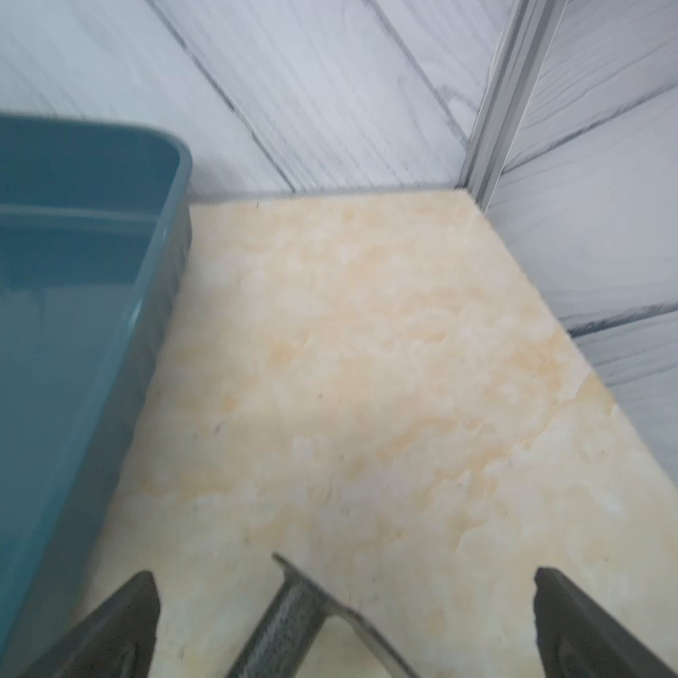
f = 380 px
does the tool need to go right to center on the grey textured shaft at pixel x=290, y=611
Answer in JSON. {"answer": false}
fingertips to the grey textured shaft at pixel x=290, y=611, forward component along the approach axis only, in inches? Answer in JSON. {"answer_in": 1.0}
